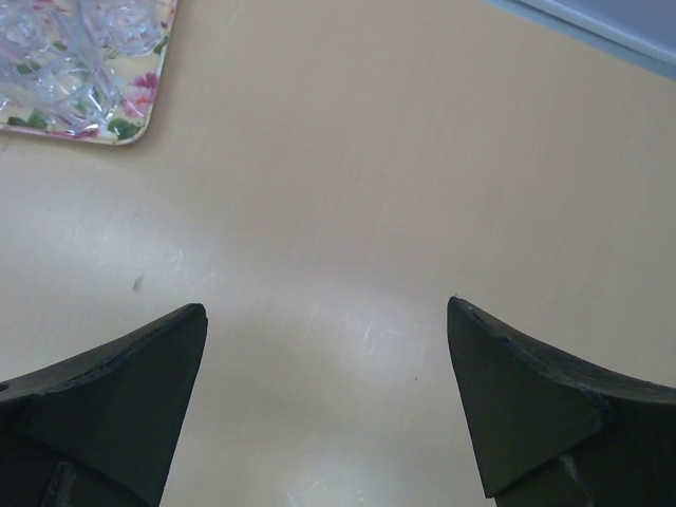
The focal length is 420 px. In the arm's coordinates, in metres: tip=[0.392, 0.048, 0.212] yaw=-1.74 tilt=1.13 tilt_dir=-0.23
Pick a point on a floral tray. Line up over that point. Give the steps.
Floral tray: pixel (137, 73)
Where the gripper would land: (307, 339)
Offset right in the image ≈ -0.145 m
Offset up in the image ≈ 0.217 m
Image right, in the arm's axes = (cos(yaw), sin(yaw)) = (cos(-1.74), sin(-1.74)) = (-0.168, -0.986)
Image up, in the arm's axes = (-sin(yaw), cos(yaw)) = (0.986, -0.168)
Move = offset right × image right + offset up × image up = -0.145 × (-0.168, -0.986) + 0.217 × (0.986, -0.168) = (0.238, 0.107) m
Goal = tip + move = (0.392, 0.048) + (0.238, 0.107) = (0.630, 0.155) m
Length of the move = √(0.238² + 0.107²) = 0.261 m
Lined up already (within 0.02 m)? 0.261 ≥ 0.02, so no
